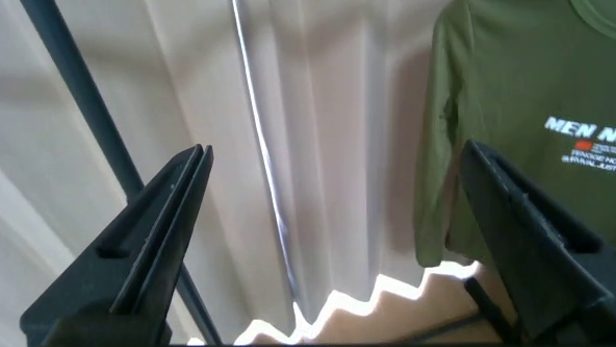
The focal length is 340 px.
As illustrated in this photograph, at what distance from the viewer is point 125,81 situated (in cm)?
48.8

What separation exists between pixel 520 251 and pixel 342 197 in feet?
2.182

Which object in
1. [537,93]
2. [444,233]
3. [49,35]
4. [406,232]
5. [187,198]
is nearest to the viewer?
[187,198]

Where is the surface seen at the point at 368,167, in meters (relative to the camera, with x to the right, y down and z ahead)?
(0.126, -0.014, 0.701)

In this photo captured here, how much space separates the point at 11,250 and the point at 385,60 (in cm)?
75.8

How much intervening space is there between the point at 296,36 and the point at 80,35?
298 millimetres

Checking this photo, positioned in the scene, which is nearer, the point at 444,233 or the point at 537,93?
the point at 537,93

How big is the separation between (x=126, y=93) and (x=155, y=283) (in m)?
0.476

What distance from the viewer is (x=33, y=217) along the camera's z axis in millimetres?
570

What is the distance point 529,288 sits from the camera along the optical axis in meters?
0.113

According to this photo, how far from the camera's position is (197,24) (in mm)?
472

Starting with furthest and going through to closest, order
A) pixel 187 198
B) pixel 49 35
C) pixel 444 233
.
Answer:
pixel 444 233 > pixel 49 35 > pixel 187 198

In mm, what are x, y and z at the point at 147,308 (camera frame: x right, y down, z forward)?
(-46, 39, 98)

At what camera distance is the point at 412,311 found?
1054 millimetres

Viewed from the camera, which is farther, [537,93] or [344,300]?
[344,300]

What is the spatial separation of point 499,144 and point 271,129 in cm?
34.8

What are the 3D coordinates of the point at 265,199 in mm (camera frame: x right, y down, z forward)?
(-83, 51, 680)

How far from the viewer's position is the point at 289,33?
0.528m

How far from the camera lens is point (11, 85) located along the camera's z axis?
45.1cm

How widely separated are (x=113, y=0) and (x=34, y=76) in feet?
0.508

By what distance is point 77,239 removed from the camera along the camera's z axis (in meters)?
0.620

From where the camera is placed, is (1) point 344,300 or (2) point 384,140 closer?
(2) point 384,140

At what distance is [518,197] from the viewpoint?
0.122 metres
